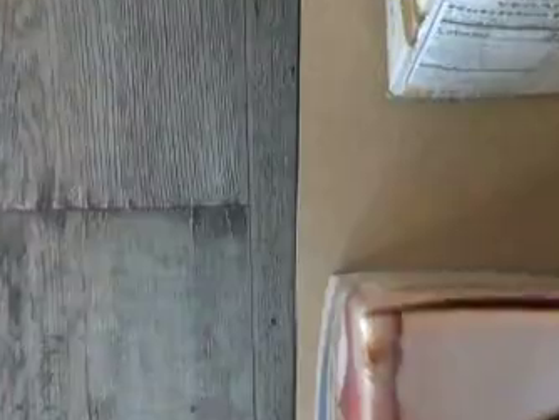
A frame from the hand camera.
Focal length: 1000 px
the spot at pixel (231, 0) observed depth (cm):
40.9
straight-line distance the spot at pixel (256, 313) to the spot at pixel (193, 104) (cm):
8.7
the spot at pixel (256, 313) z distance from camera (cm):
40.0
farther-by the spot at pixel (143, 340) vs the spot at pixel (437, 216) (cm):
8.7
